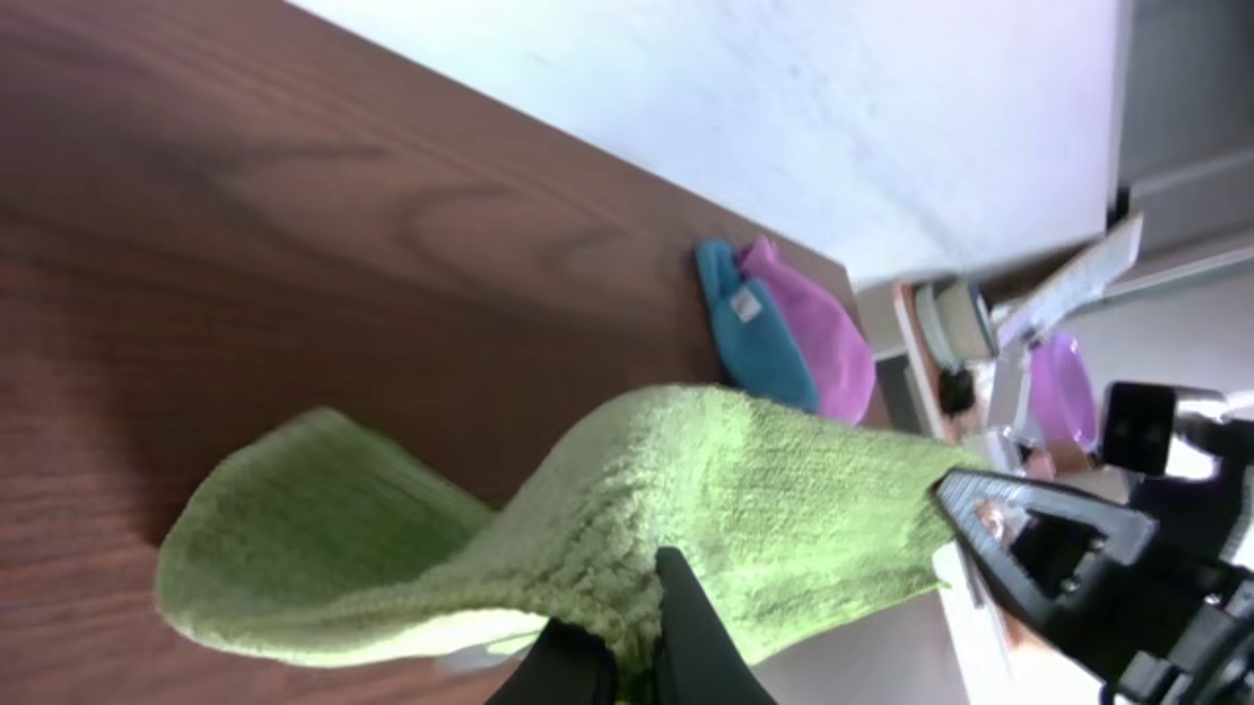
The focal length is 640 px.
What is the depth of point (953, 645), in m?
0.886
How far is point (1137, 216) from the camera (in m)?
1.260
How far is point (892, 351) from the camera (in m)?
1.272
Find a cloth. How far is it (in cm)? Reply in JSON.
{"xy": [337, 564], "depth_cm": 23.2}
